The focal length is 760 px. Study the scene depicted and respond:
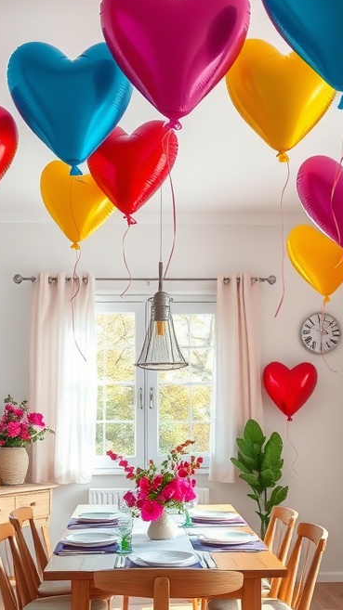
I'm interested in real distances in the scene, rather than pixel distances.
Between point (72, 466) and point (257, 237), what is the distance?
222 centimetres

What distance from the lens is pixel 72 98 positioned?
231cm

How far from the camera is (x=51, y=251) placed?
581cm

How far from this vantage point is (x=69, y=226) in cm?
325

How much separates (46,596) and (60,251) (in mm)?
2882

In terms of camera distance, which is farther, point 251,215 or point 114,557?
point 251,215

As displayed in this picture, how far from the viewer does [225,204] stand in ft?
18.3

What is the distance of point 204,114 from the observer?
148 inches

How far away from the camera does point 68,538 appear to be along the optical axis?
3.46 m

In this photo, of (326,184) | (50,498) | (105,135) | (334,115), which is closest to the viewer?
(105,135)

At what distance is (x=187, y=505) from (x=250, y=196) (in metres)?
2.42

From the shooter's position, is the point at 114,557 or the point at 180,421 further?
the point at 180,421

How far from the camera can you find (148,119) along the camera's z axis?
3.83 m

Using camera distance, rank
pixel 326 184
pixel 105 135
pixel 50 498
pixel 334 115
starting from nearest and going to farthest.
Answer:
pixel 105 135, pixel 326 184, pixel 334 115, pixel 50 498

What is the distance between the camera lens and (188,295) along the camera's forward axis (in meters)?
5.87

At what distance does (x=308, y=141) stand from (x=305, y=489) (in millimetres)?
2771

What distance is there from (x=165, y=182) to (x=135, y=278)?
1.10m

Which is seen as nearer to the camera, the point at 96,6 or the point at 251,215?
the point at 96,6

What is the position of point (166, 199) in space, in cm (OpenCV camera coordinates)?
(-3, -75, 536)

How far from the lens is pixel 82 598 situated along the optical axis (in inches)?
117

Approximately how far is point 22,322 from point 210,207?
1658 mm

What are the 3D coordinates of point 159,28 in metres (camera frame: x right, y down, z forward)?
(-0.03, -0.68, 1.87)

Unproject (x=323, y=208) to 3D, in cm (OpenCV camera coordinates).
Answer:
(60, -38, 299)
